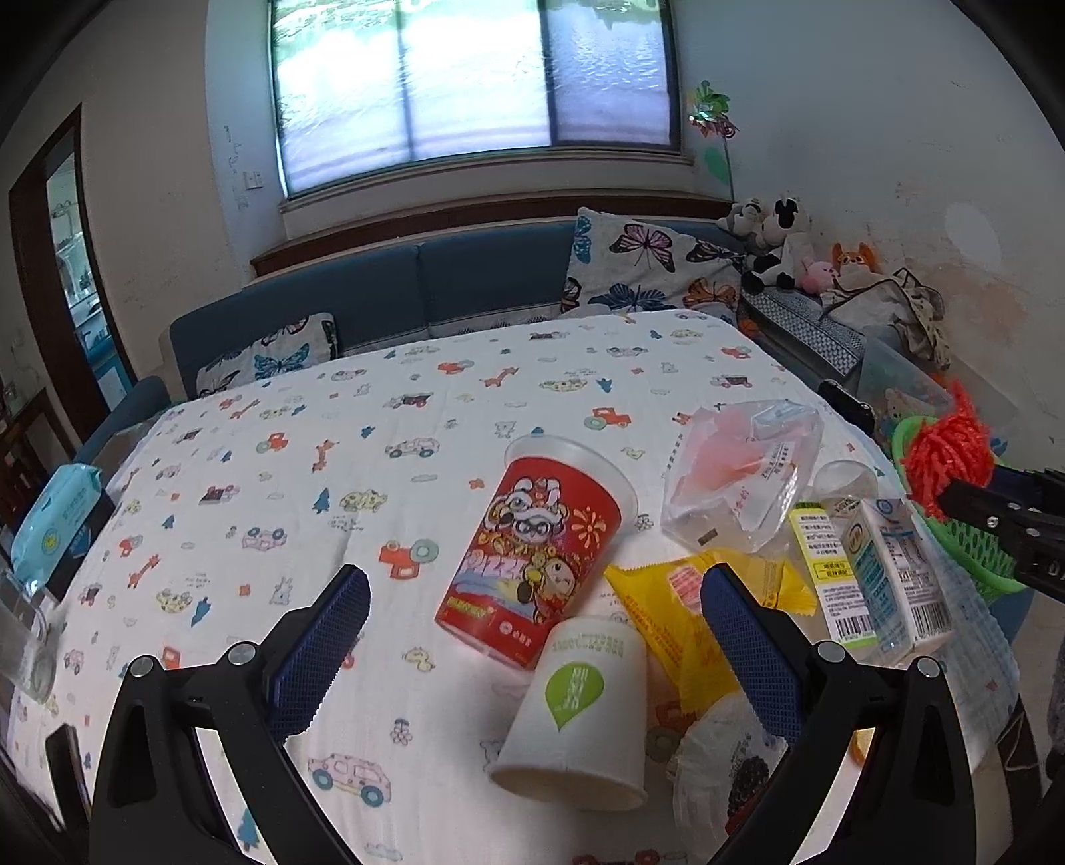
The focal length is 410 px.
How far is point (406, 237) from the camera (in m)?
1.27
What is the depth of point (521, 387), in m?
0.45
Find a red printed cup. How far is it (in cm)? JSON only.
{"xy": [560, 506], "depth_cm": 21.1}
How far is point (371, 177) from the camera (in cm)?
149.1
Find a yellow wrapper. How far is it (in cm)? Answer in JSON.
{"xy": [659, 596], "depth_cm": 19.7}
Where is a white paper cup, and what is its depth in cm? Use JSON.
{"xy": [574, 740], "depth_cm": 12.2}
